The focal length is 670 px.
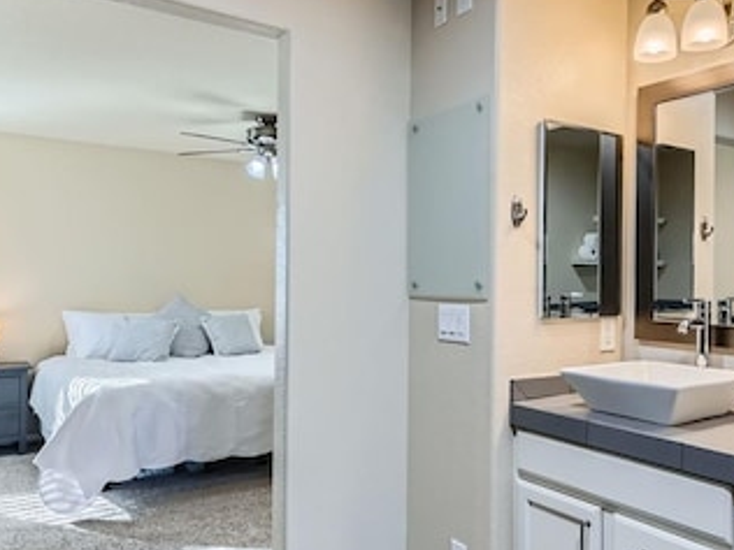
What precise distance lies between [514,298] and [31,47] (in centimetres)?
278

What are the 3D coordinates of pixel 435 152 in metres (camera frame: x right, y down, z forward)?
(0.25, -0.43, 2.34)

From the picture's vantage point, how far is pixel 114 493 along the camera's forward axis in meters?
4.19

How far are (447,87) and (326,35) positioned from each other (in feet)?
1.47

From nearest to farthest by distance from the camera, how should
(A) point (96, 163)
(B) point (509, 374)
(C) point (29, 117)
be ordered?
(B) point (509, 374) < (C) point (29, 117) < (A) point (96, 163)

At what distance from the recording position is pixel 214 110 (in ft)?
15.1

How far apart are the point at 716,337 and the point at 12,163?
5397 mm

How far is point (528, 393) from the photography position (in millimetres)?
2126

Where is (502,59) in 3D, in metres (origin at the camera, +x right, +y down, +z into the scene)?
(0.43, -0.68, 2.09)

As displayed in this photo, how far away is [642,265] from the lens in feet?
7.58

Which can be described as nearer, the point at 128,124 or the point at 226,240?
the point at 128,124

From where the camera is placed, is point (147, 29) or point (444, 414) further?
point (147, 29)

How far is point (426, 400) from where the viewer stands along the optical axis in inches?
94.1

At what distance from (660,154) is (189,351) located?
166 inches

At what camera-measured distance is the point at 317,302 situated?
7.57 ft

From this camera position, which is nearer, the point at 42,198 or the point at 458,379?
the point at 458,379

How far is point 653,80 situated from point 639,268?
67 cm

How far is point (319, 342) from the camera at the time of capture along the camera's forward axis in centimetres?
231

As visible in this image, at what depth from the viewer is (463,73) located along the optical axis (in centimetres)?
222

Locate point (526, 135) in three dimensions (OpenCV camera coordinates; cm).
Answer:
(52, -45, 214)

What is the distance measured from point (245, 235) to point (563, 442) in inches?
203

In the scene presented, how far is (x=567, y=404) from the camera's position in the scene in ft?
6.64

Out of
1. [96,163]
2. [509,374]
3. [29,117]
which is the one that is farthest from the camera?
[96,163]
